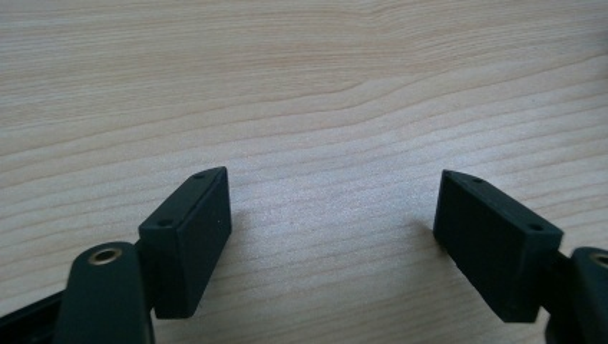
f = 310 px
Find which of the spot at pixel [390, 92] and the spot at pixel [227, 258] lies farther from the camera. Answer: The spot at pixel [390, 92].
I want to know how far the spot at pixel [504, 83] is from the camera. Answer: Approximately 140 mm.
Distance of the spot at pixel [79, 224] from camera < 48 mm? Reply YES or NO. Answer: NO.
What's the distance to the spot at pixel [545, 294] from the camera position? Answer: Approximately 64 mm.
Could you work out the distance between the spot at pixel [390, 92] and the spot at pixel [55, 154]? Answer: Approximately 138 mm.
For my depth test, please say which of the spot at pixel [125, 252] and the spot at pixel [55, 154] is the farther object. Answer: The spot at pixel [55, 154].
